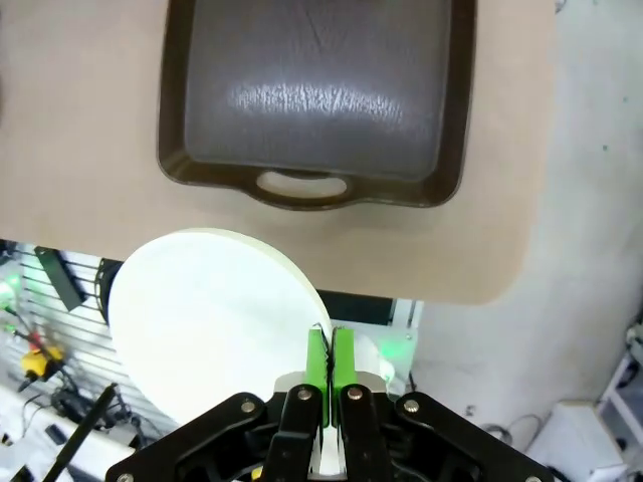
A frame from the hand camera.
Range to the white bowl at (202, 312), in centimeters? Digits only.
17.7
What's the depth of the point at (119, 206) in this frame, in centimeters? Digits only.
37.1
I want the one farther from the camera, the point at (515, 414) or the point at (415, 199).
point at (515, 414)
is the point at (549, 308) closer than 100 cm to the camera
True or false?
false
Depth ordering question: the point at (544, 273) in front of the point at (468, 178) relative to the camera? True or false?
false
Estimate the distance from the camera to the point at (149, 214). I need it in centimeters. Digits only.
37.1
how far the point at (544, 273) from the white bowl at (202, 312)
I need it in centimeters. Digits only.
145.1
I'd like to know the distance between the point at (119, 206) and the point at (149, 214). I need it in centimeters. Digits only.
4.3
